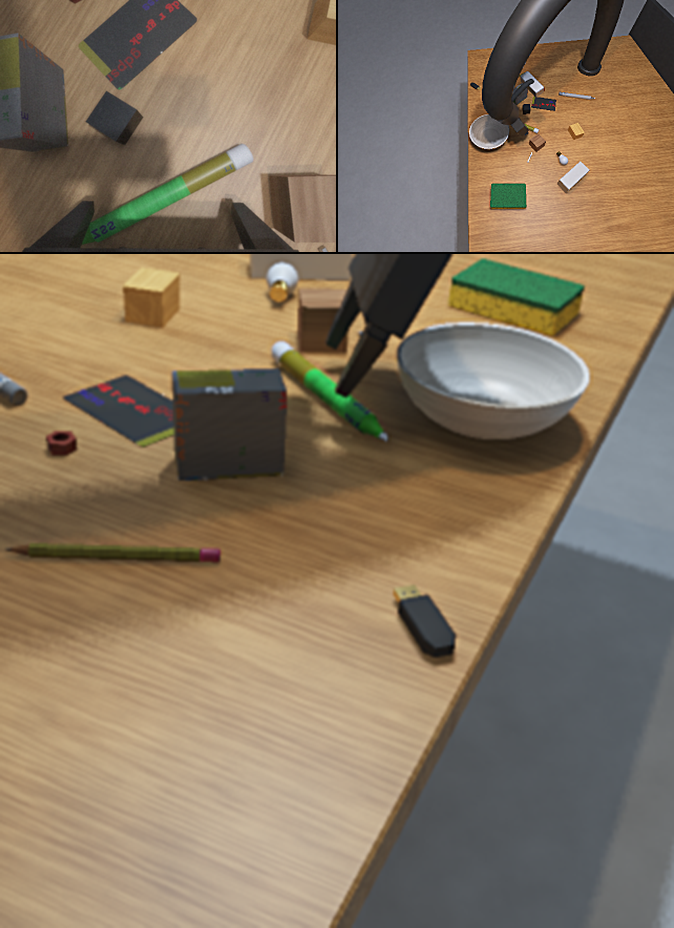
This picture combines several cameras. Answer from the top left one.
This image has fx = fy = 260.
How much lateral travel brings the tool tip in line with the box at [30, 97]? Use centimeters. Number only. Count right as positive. -8.0
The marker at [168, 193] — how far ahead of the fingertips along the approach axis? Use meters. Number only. 0.010
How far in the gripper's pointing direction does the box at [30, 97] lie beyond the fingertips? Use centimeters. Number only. 1.2
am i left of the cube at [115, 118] No.
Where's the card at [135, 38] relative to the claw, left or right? left
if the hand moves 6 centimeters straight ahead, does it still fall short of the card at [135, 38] Yes.
